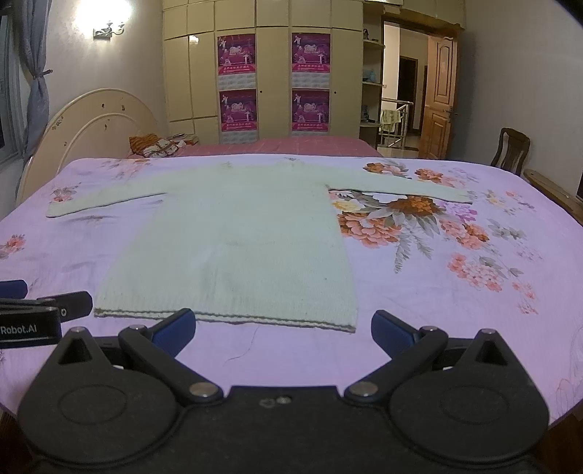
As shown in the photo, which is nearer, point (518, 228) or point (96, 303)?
point (96, 303)

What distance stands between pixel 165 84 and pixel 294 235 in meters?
2.902

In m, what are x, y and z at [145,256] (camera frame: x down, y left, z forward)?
(0.011, 0.227, 0.401)

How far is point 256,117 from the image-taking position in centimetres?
266.0

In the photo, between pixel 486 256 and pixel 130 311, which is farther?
pixel 486 256

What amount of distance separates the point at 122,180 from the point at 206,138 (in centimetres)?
232.6

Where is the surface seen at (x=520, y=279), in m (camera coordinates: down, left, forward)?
(0.053, -0.412, 0.347)

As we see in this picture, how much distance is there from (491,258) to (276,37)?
9.280ft

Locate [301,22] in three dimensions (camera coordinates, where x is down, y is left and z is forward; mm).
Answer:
(-2310, -152, 2051)

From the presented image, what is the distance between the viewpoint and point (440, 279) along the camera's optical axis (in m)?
0.363

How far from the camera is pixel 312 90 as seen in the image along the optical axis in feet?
8.251

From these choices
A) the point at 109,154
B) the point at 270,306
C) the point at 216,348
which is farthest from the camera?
the point at 109,154

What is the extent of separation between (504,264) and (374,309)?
11.84 inches

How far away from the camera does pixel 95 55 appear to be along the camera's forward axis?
1.194m

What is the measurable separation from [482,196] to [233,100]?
2638 millimetres

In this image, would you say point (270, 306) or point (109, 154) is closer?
point (270, 306)

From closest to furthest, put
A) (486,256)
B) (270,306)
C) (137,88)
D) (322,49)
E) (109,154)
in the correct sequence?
(270,306) → (486,256) → (109,154) → (137,88) → (322,49)

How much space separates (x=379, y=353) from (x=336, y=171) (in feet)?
1.844

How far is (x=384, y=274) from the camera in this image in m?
0.378

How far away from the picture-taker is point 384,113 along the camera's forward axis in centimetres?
385.3

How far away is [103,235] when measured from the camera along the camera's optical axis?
0.459m

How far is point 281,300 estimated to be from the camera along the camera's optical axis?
1.082ft

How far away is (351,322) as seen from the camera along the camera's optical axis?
0.302 metres
